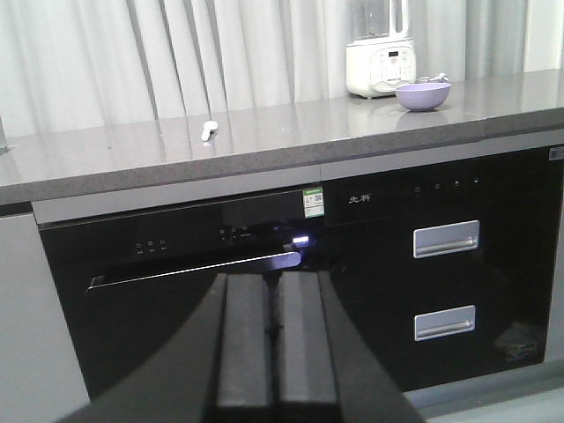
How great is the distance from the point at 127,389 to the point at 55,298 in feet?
3.247

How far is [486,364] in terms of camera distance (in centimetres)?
119.3

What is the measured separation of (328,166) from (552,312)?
0.763 m

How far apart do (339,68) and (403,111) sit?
43.3 cm

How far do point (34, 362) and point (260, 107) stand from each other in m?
0.999

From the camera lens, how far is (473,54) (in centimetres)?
157.9

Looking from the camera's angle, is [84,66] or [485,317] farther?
[84,66]

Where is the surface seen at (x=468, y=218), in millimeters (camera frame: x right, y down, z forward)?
(470, 61, 1043)

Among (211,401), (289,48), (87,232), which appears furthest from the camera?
(289,48)

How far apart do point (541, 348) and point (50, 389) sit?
126.3cm

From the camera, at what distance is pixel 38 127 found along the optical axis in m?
1.481

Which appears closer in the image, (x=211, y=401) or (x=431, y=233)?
(x=211, y=401)

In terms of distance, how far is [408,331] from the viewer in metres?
1.121

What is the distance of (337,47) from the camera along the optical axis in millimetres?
1483

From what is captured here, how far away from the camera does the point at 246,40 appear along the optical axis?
146.9 centimetres

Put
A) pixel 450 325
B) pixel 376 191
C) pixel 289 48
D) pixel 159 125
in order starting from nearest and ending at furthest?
pixel 376 191 < pixel 450 325 < pixel 159 125 < pixel 289 48

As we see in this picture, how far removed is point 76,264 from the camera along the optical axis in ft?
3.026

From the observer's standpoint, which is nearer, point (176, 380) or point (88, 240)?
point (176, 380)

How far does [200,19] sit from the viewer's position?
1.401 m

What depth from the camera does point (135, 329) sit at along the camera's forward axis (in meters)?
0.973

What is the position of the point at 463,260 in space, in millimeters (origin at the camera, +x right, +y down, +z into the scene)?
(475, 168, 1078)

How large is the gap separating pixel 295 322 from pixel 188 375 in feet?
0.081

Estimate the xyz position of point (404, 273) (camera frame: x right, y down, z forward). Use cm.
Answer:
(32.4, 19.8, 106.5)
